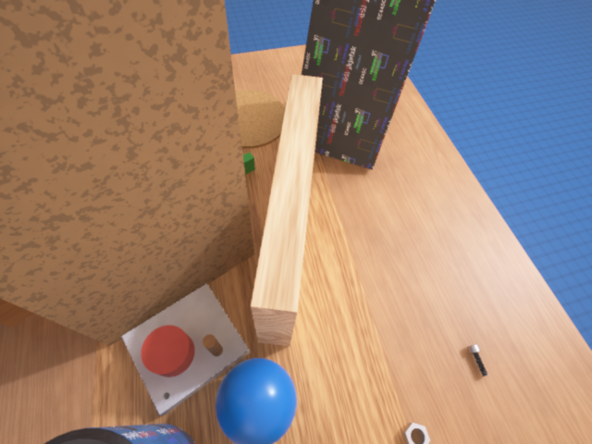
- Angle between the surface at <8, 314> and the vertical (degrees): 0
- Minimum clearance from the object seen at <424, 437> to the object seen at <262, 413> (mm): 86
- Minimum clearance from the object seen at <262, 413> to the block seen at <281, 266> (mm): 16
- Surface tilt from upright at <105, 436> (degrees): 45
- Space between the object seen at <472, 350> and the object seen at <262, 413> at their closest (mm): 154
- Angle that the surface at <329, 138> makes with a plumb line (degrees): 18
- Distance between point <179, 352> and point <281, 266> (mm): 110
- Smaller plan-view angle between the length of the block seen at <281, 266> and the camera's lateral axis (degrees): 84
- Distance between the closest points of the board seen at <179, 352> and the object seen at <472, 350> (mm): 184
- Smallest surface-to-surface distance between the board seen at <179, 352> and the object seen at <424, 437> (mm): 132
